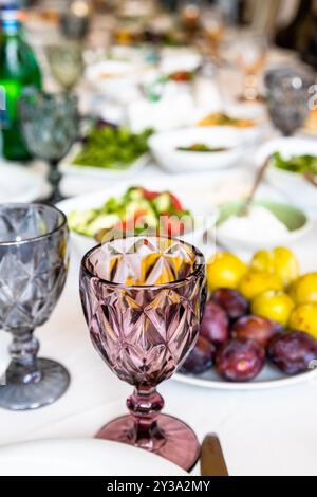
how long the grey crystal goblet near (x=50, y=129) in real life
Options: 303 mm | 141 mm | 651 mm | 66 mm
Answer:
141 mm
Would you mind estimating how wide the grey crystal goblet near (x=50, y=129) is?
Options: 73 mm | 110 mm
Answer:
73 mm
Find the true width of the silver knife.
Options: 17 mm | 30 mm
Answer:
17 mm
